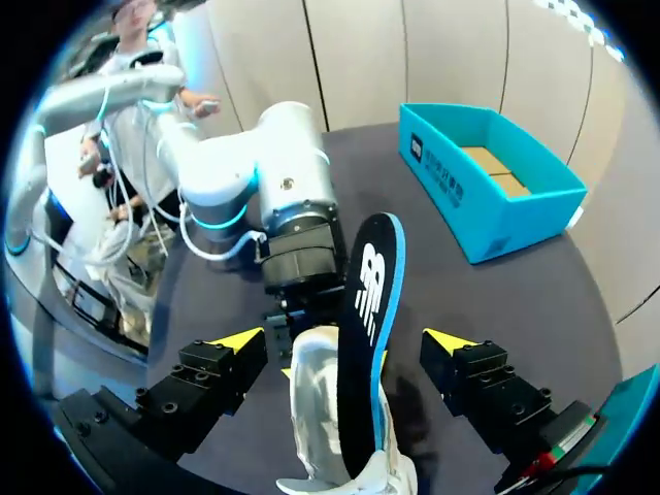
point-to-point distance the spot at pixel x=332, y=206–the shoebox @ x=496, y=196: 204 mm.
3D dist the spot at pixel x=488, y=302 to the spot at pixel x=411, y=162: 346 mm.
the shoebox @ x=496, y=196 camera range: 214 mm.
